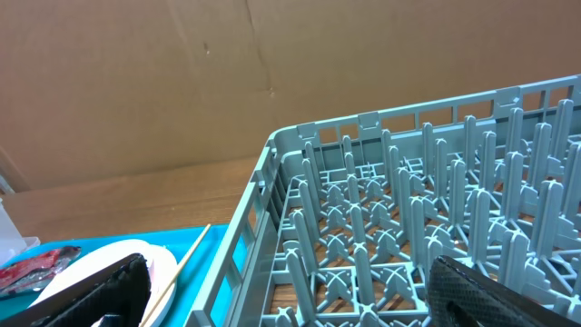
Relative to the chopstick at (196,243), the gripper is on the right.
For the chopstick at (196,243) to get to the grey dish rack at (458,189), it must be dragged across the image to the right.
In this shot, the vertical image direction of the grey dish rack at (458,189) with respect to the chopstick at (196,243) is up.
